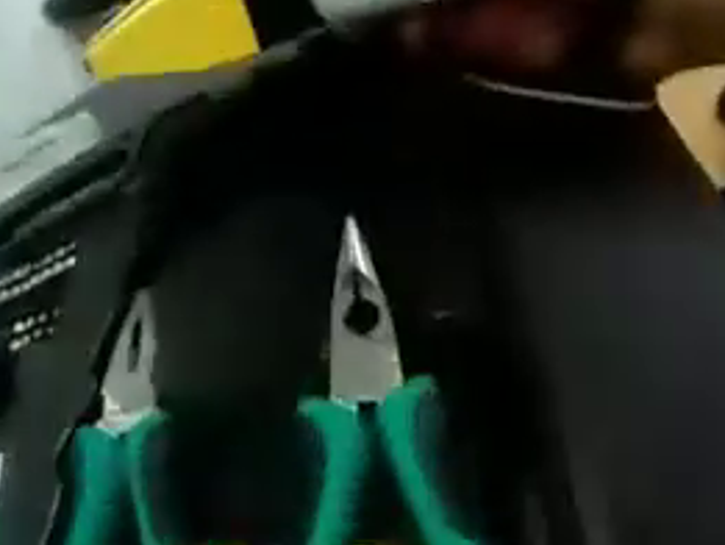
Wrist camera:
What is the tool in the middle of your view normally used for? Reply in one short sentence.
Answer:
It is normally used for gripping, bending or cutting wire and small parts.
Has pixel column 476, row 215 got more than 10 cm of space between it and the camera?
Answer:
yes
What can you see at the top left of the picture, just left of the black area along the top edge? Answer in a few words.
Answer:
A bright yellow object
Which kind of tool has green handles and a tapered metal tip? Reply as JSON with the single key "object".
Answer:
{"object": "pliers"}
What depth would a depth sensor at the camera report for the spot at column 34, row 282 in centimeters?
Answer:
23.5 cm
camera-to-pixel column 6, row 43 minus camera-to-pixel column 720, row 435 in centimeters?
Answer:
73.7 cm
